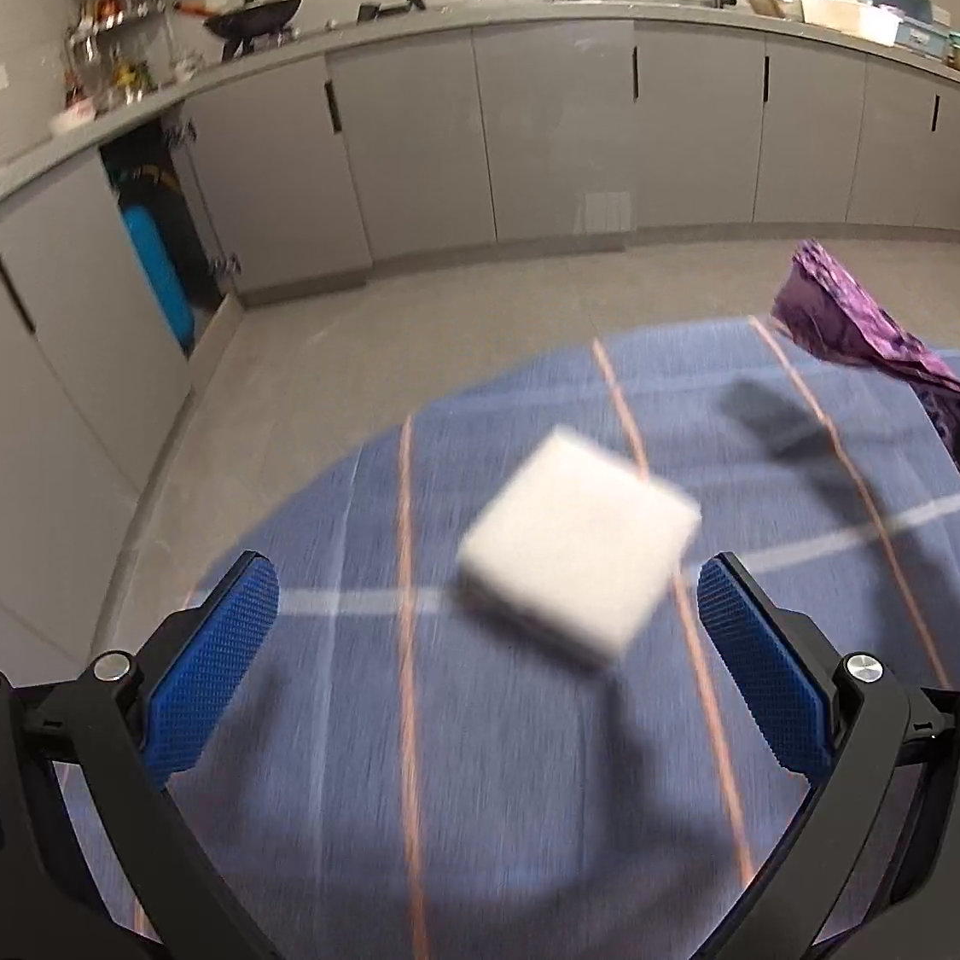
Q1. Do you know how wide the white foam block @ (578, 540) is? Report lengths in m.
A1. approximately 0.059 m

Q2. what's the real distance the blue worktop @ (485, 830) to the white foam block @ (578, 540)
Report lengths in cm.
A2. approximately 9.1 cm

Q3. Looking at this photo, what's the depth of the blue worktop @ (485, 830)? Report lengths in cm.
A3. approximately 11.2 cm

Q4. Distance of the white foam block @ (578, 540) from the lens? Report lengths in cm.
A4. approximately 14.8 cm

